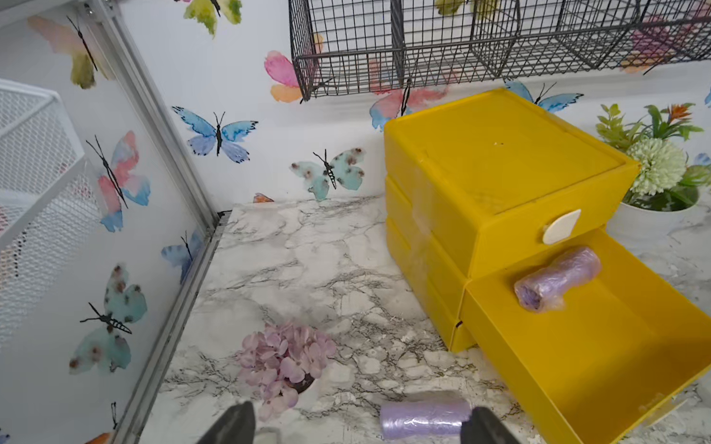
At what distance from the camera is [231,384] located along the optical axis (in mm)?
421

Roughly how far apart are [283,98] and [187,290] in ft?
1.13

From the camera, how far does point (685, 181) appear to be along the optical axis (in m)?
0.41

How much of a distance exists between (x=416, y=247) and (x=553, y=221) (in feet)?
0.53

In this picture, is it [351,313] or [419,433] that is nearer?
[419,433]

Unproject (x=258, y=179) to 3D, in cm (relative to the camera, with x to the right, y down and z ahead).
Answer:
(-19.2, -7.7, 64.6)

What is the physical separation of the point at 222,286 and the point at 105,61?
0.35m

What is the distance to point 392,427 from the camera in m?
0.35

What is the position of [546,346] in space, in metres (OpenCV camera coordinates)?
(0.214, 0.131, 0.356)

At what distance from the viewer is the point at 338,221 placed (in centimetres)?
62.4

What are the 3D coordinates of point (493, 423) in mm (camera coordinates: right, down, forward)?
(35, 48, 79)

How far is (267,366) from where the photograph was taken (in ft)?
1.08

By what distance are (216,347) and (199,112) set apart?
1.194 feet

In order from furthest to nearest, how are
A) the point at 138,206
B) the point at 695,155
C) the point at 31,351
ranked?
the point at 695,155, the point at 138,206, the point at 31,351

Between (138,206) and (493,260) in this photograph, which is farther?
(138,206)

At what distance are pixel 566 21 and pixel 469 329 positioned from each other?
1.369 ft

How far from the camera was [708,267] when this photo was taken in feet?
1.58

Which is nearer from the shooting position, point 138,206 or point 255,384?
point 255,384

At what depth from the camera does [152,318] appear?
0.54 m

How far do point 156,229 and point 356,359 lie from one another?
409 mm

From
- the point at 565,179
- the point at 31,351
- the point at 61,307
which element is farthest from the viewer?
the point at 61,307

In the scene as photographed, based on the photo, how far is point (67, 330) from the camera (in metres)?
0.41

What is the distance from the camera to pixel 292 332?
351 mm
